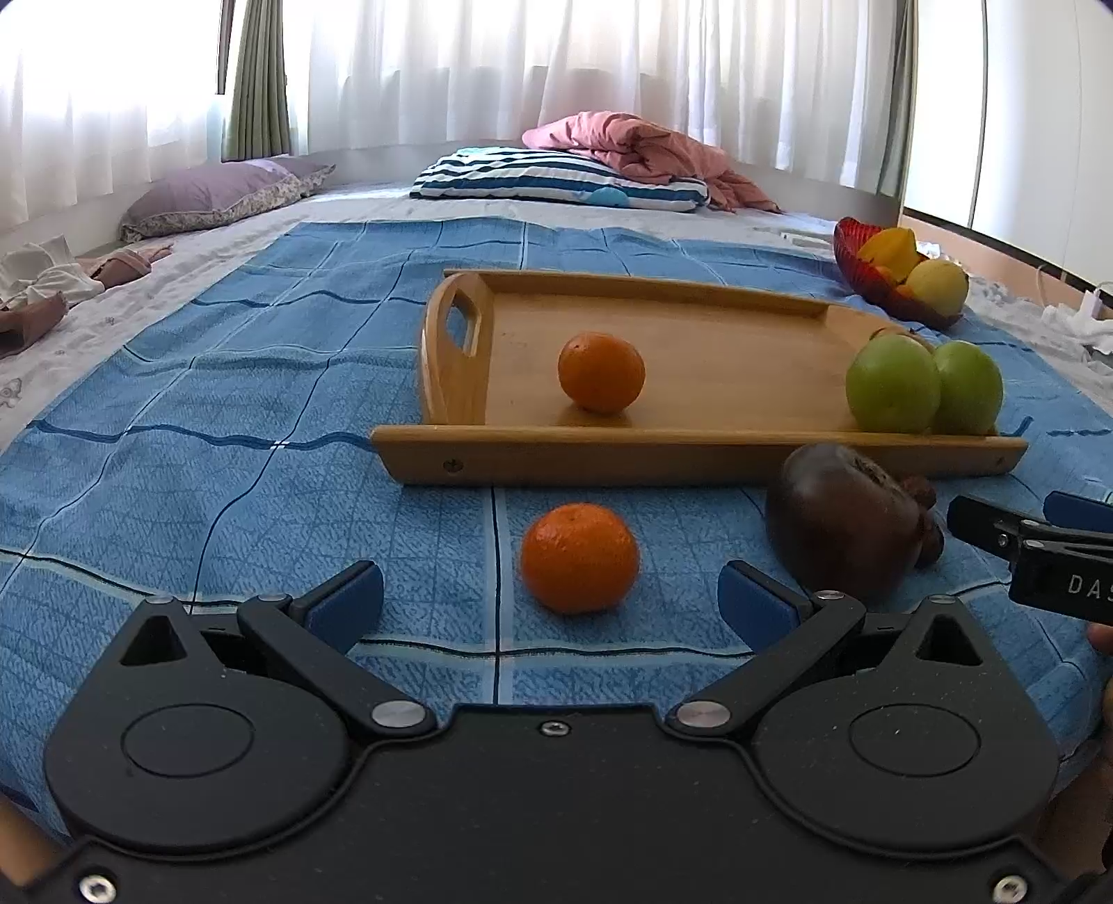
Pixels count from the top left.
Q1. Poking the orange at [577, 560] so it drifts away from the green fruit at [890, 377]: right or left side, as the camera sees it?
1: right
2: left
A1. 1

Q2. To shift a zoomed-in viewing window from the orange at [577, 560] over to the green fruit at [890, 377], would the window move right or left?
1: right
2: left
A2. 1

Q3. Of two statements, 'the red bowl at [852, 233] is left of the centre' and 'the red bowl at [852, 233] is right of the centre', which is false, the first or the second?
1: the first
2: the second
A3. 1

